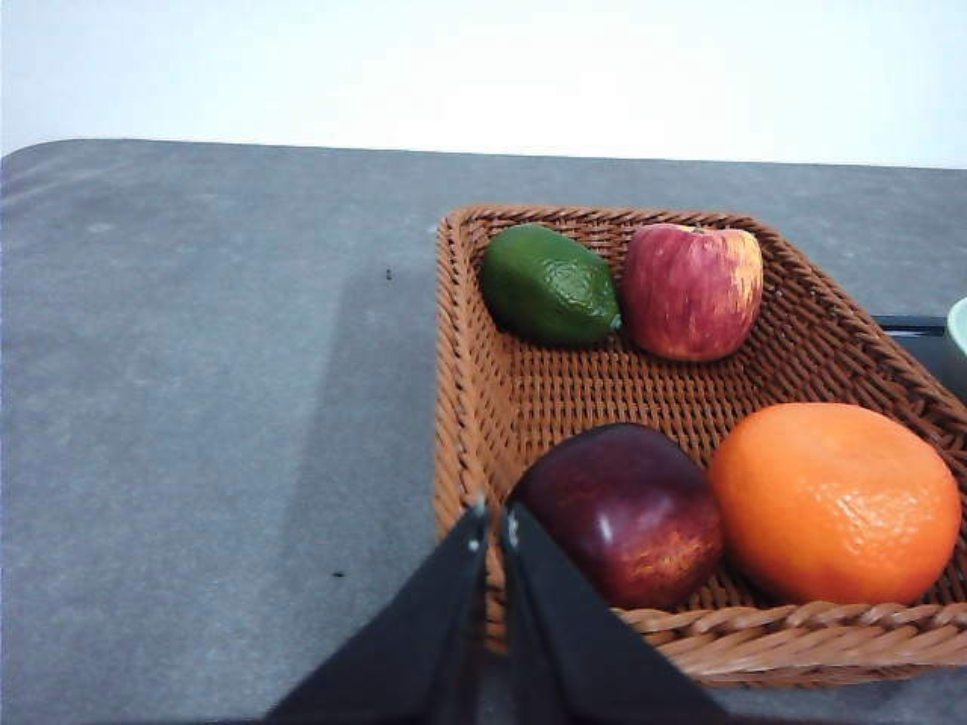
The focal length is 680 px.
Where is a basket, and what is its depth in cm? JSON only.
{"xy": [511, 396], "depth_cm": 33.3}
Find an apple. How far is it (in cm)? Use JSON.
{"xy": [689, 280], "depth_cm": 33.0}
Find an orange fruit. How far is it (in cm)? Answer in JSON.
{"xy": [840, 506], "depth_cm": 20.7}
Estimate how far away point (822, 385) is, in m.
0.316
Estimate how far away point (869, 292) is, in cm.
48.6
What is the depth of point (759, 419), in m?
0.245
